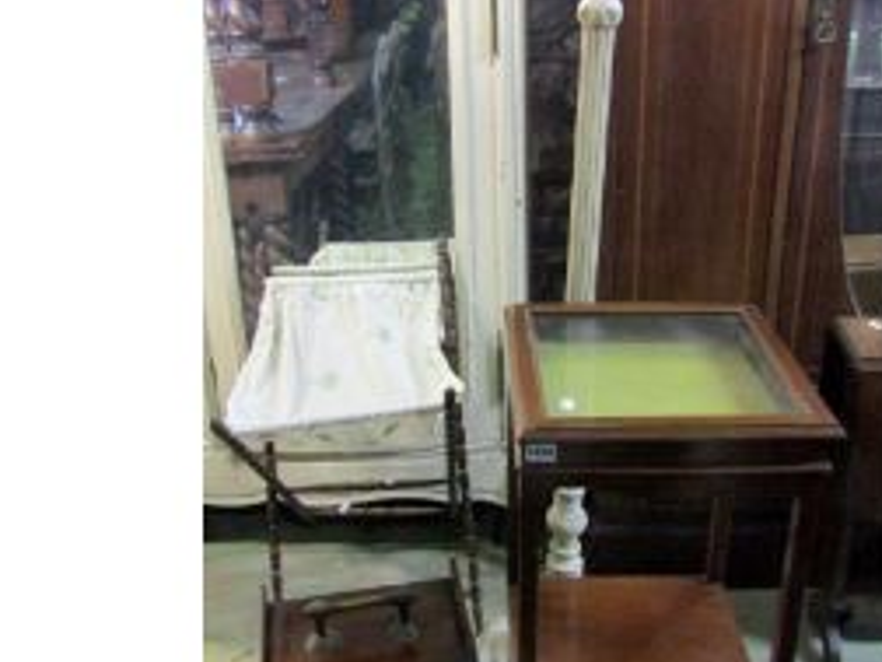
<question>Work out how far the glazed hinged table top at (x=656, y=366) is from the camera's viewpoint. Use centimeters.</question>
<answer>161.7 centimeters</answer>
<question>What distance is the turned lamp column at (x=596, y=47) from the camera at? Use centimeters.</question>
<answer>177.4 centimeters</answer>
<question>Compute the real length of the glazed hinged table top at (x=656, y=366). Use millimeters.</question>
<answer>397 millimeters</answer>
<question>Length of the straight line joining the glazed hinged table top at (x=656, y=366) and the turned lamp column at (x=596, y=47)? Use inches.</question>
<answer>19.6 inches</answer>
